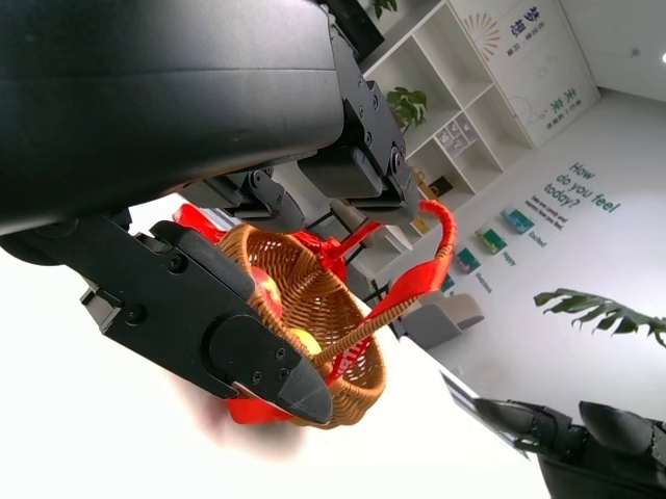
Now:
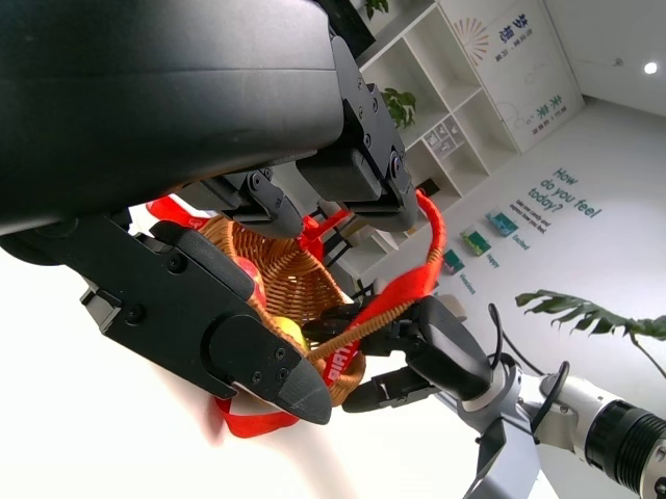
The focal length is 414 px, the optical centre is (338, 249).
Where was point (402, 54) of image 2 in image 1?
[411, 52]
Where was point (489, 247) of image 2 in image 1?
[505, 245]
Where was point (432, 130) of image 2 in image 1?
[444, 128]
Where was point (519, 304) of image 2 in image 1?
[538, 303]
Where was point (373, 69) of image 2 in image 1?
[382, 68]
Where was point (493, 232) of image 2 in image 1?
[509, 229]
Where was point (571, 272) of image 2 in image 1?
[591, 269]
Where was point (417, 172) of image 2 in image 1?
[430, 170]
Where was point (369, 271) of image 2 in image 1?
[384, 271]
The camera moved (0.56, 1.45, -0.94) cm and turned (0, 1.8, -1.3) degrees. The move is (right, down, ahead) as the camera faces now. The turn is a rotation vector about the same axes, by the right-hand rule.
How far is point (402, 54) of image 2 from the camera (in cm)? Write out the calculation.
Match in image 1: (411, 52)
Lens distortion: small
Without the rotation = (411, 52) rotated by (0, -1.8, 1.3) degrees = (402, 55)
Shift in y = 55 - 54 = 1 px, too small to triangulate
Estimated depth ≈ 363.8 cm
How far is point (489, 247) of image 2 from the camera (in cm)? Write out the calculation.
Match in image 1: (505, 245)
Lens distortion: small
Without the rotation = (505, 245) rotated by (0, -1.8, 1.3) degrees = (490, 249)
Shift in y = 249 - 247 = 2 px, too small to triangulate
Estimated depth ≈ 356.2 cm
